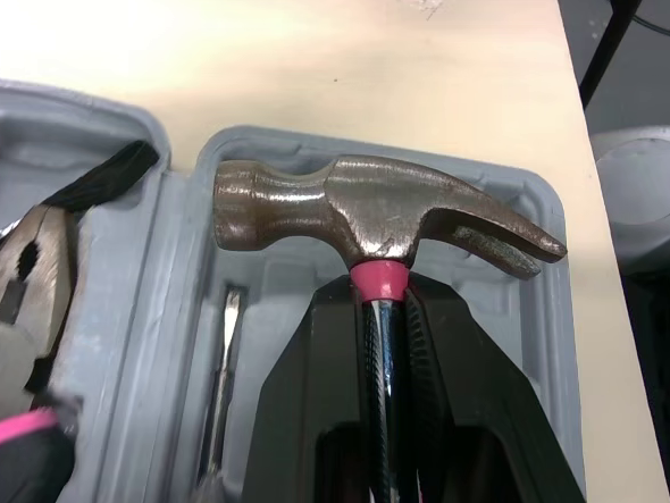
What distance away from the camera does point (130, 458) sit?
0.121 m

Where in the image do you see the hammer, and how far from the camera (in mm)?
(380, 209), 96 mm

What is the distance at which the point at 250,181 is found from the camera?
9.8 cm

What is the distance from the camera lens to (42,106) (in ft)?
0.474

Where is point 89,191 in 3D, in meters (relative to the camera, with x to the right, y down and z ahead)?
(-0.077, -0.019, 0.140)

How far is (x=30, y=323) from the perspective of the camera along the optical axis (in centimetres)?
12.9

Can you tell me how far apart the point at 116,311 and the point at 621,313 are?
169mm

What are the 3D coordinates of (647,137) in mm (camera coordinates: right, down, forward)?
(195, -71, 270)

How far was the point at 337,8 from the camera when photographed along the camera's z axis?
188 mm

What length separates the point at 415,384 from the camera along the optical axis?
0.240 ft

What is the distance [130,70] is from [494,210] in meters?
0.150

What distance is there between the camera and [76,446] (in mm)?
117

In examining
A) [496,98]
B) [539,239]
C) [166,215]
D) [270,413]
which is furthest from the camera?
[496,98]

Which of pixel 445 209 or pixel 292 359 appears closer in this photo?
pixel 292 359

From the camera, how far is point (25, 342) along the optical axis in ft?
0.419

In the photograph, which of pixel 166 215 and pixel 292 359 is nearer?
pixel 292 359

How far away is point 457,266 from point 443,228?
4.8 cm

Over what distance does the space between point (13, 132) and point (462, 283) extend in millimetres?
153
